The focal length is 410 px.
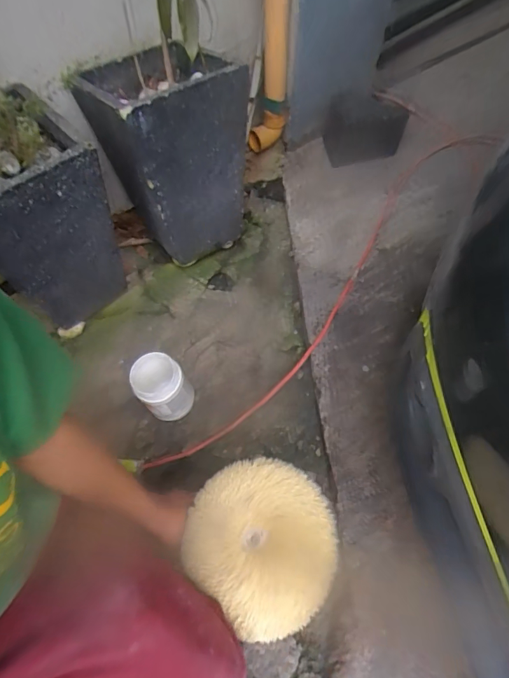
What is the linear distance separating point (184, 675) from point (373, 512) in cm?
41.6

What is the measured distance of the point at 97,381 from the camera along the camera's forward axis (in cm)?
96.4

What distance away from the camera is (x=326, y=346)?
0.88 metres

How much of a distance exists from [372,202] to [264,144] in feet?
1.14

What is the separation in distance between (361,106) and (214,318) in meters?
0.74

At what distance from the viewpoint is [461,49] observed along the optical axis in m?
1.72

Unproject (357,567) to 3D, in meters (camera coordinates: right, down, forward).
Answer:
(0.174, 0.385, 0.686)

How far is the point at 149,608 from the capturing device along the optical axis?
1.457 ft

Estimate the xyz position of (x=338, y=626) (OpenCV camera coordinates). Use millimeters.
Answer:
(132, 450, 638)

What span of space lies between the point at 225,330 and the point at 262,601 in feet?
1.93

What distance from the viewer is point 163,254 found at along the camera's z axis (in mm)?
1101

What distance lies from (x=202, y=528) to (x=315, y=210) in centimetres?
84.1

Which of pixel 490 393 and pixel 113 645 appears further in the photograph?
pixel 490 393

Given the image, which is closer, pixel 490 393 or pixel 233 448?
pixel 490 393

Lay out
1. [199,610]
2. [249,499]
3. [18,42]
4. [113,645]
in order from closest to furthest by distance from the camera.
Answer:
1. [113,645]
2. [199,610]
3. [249,499]
4. [18,42]

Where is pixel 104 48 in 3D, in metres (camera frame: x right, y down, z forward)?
(-0.298, -0.577, 0.810)

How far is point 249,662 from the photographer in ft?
2.06

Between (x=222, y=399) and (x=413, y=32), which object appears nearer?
(x=222, y=399)

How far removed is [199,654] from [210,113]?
83.4cm

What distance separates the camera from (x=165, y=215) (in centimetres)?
86.8

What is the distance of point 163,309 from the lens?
102.6cm

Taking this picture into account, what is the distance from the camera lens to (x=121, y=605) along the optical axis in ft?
1.43

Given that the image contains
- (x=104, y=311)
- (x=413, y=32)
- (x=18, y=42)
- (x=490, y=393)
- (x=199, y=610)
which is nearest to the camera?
(x=199, y=610)
